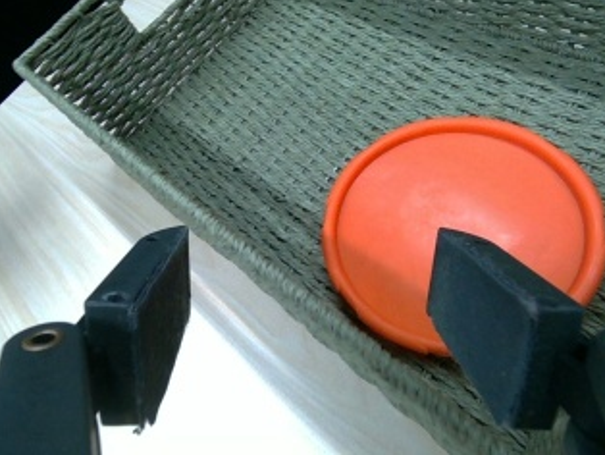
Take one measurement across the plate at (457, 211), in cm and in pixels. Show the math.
Real size ~ 14.8 cm
Edge pixels: (330, 276), (590, 180)
Apparent size = sqrt((590 - 330)**2 + (276 - 180)**2) = 277 px
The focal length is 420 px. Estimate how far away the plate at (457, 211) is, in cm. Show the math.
Distance = focal length * real size / apparent size = 420 * 14.8 / 277 = 22.4 cm
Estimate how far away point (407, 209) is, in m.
0.254
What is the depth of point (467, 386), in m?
0.219
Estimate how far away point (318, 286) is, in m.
0.270
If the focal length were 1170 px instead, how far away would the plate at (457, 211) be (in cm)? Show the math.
Distance = focal length * real size / apparent size = 1170 * 14.8 / 277 = 62.5 cm
